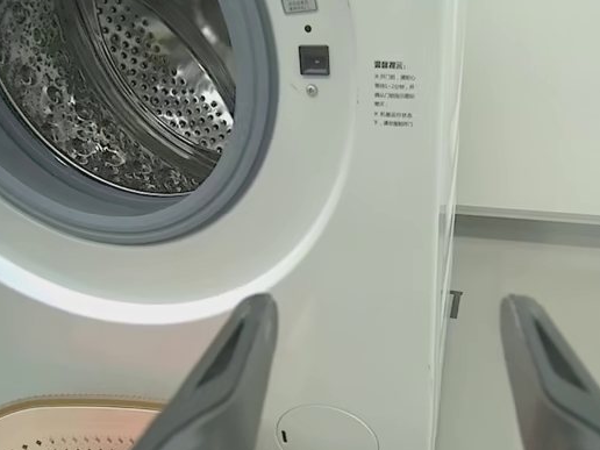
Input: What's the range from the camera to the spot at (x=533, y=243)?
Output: 42.1 inches.
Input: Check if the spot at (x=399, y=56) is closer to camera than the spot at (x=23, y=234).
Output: Yes.
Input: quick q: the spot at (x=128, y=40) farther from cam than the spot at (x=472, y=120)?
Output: No.
